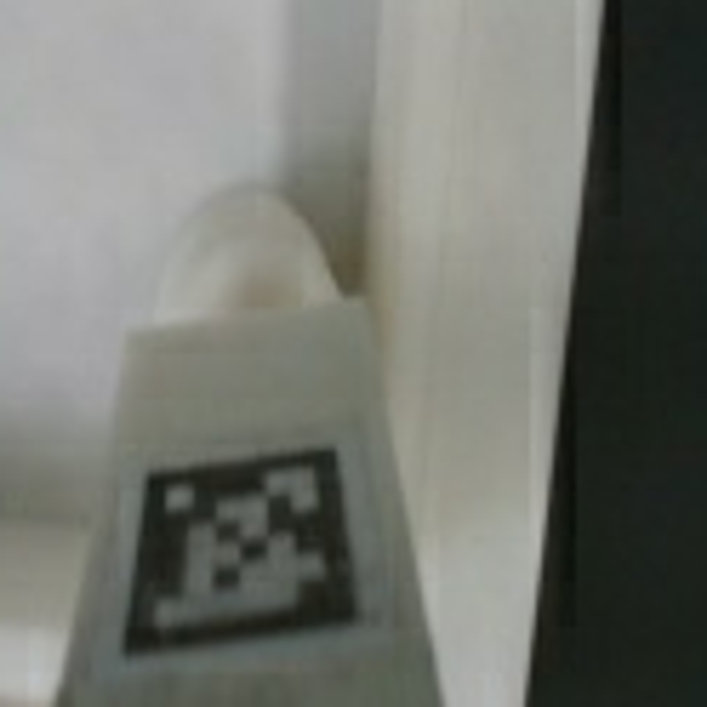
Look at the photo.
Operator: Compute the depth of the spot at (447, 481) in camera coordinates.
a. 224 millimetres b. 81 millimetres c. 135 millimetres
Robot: c.
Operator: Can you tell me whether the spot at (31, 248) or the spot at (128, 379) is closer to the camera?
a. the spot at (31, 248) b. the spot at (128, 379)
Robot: b.
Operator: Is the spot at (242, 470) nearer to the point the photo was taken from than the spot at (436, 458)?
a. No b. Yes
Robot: b.
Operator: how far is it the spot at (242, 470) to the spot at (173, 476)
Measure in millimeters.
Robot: 7 millimetres.
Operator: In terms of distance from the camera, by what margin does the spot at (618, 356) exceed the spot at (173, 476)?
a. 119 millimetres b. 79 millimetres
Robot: b.
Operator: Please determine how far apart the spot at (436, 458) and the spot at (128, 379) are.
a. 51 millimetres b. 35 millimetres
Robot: a.
